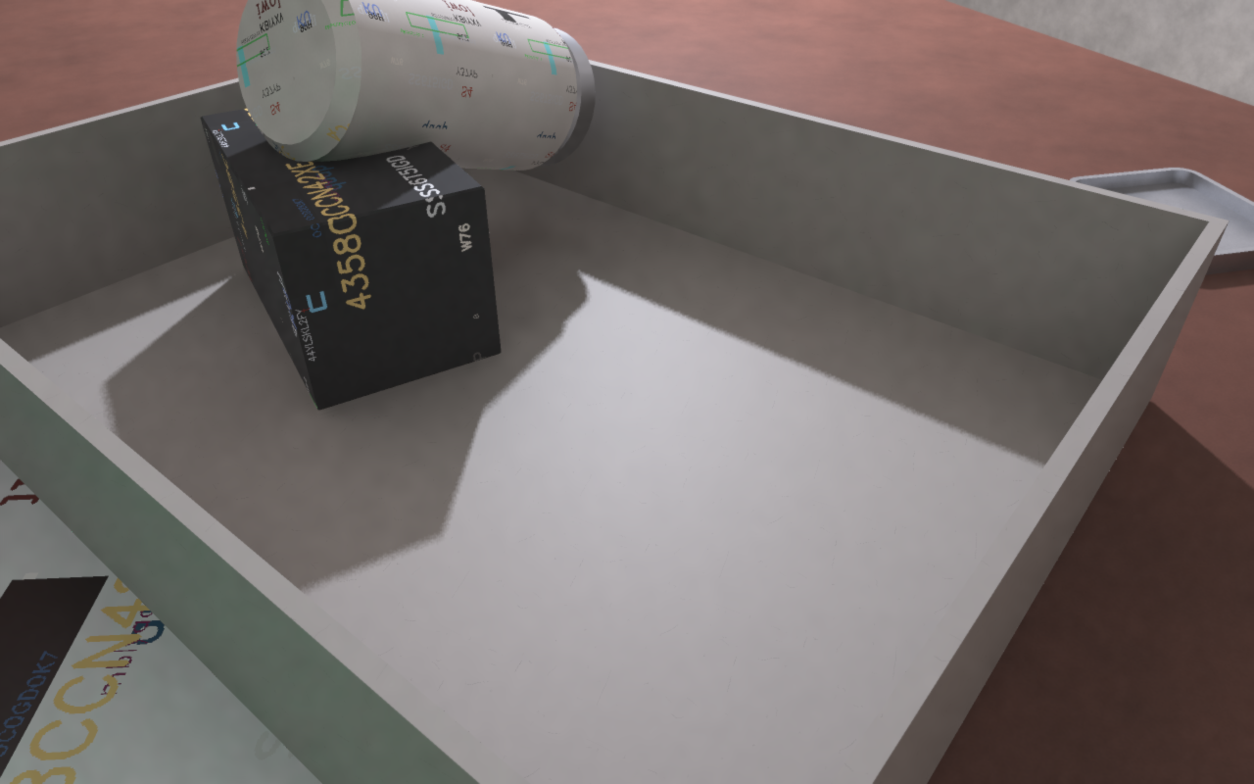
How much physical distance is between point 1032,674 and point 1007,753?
0.091ft

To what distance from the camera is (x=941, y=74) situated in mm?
675

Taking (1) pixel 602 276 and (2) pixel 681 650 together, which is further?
(1) pixel 602 276

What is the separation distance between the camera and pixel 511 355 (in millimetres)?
366

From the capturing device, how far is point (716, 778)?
0.716 feet

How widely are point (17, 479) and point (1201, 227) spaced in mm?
417

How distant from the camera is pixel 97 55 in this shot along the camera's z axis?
0.717 m

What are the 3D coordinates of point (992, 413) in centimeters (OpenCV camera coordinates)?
(13.7, 0.8, 33.5)

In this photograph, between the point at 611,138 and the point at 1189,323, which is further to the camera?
the point at 611,138

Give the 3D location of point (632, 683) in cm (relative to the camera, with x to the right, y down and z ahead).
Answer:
(0.1, 7.8, 24.0)

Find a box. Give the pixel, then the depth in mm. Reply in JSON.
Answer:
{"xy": [361, 259], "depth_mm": 313}

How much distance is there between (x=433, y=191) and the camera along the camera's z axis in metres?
0.319

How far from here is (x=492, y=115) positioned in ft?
1.222

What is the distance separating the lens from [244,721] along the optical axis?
0.769 ft

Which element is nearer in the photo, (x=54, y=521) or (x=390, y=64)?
(x=54, y=521)

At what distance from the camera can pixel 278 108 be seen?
0.333 m

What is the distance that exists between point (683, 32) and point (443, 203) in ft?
1.722

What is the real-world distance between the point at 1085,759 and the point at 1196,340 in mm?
232
